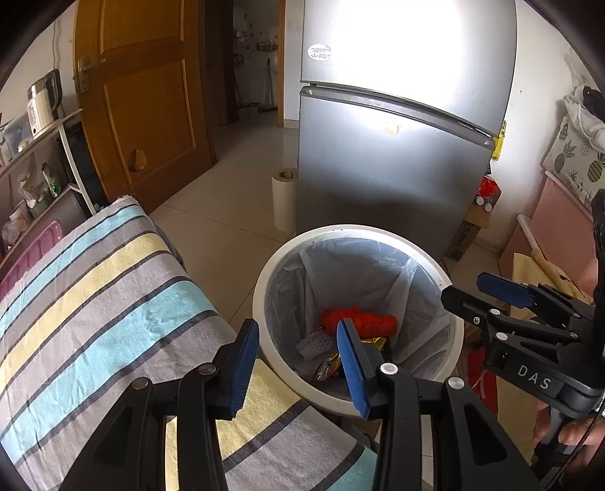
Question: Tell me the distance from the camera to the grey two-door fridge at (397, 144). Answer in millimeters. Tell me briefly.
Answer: It's roughly 437 mm from the lens.

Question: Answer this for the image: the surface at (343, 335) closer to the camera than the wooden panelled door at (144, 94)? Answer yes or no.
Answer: yes

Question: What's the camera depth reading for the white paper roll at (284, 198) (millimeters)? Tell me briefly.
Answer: About 872 mm.

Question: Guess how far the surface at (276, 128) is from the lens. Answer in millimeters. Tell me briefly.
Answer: I'd say 2108 mm.

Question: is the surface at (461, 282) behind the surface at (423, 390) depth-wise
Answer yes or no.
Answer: yes

